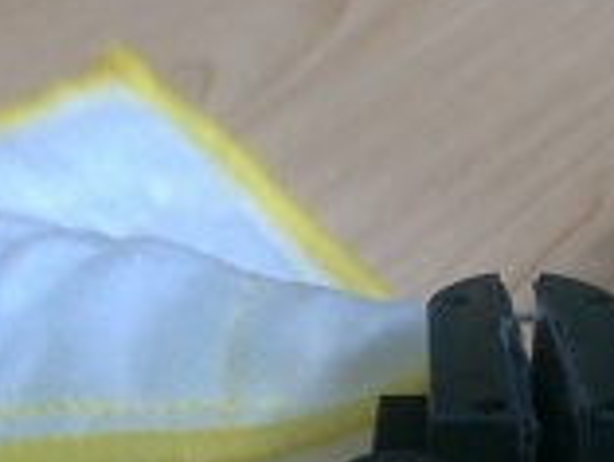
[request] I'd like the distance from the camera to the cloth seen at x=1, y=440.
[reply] 14.1 centimeters
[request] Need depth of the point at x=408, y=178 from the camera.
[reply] 20.7 centimeters
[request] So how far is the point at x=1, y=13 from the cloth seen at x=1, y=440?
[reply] 12.3 centimeters
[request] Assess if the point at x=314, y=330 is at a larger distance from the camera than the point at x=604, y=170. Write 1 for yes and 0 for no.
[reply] 0
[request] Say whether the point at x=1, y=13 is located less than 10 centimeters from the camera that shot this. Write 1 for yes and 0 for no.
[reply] 0
